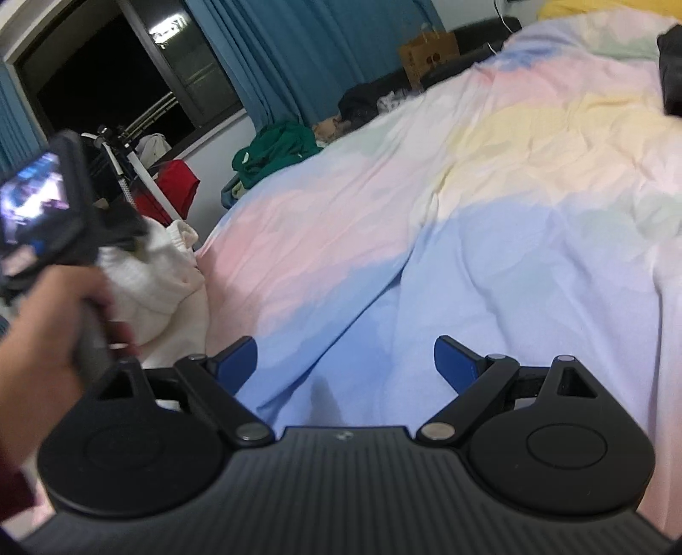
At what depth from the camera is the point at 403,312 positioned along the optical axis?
238 millimetres

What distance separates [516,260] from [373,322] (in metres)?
0.124

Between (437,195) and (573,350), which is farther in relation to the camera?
(437,195)

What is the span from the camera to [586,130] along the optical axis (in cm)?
30.7

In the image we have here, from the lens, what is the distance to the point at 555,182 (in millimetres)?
270

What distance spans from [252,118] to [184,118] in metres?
0.512

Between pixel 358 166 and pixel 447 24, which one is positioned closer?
pixel 358 166

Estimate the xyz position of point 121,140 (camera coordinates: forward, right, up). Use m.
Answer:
(0.872, -0.821, 0.460)

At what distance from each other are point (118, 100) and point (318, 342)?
2.098m

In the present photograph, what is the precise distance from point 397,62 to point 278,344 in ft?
6.441

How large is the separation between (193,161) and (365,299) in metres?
1.654

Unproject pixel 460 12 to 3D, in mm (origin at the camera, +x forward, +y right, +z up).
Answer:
(1405, 703, 1579)

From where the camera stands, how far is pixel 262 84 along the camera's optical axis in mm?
1432

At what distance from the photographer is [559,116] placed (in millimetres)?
360

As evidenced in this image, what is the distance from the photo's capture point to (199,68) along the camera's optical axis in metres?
1.455

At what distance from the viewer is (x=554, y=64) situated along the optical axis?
49.4 cm

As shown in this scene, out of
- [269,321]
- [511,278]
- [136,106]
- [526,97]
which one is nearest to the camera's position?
[511,278]

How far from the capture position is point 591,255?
0.593 feet

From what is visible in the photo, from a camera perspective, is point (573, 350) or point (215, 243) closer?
point (573, 350)

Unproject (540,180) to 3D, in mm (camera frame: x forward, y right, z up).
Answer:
(285, 205, 92)

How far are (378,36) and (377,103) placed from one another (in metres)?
0.708

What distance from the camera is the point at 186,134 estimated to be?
5.515 ft

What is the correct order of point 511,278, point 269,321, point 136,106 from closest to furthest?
point 511,278, point 269,321, point 136,106
